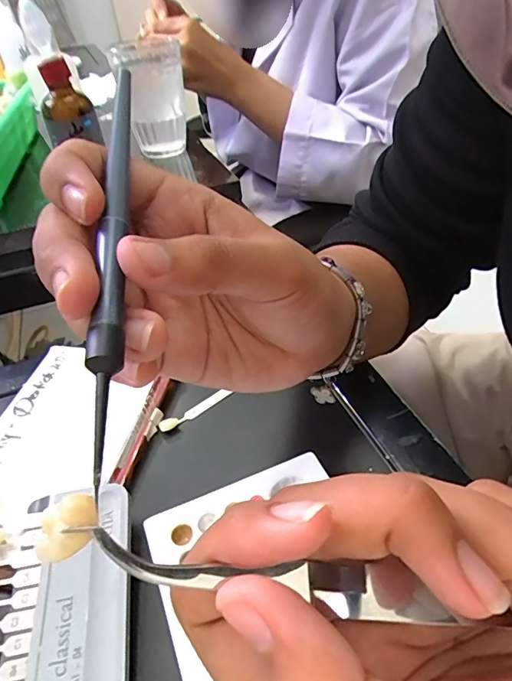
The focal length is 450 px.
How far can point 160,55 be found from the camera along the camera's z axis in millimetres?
407

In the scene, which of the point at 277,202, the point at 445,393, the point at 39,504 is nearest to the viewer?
the point at 39,504

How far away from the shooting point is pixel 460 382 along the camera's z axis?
0.428m

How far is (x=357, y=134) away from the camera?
53.4cm

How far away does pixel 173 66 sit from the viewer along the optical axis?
41.4 centimetres

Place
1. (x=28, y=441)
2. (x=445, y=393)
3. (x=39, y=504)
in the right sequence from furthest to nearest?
1. (x=445, y=393)
2. (x=28, y=441)
3. (x=39, y=504)

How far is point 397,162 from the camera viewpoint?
0.300m

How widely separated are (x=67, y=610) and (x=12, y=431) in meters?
0.118

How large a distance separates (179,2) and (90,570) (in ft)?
2.258

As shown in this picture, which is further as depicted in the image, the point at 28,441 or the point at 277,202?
the point at 277,202

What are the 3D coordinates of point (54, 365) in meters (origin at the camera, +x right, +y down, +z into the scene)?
(-0.135, 0.017, 0.304)

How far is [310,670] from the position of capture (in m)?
0.073

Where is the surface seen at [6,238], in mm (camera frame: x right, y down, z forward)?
(-193, -79, 350)

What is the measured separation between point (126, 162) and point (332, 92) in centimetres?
52.7

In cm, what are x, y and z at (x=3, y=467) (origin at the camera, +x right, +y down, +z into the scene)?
(-13.7, 6.9, 24.5)

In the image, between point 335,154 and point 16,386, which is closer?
point 16,386

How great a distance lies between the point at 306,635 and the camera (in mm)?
76

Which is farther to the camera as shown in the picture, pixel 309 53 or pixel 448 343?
pixel 309 53

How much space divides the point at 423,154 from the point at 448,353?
0.236m

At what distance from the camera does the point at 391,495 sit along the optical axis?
86mm

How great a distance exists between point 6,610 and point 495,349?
1.413ft

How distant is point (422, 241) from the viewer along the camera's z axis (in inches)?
12.53
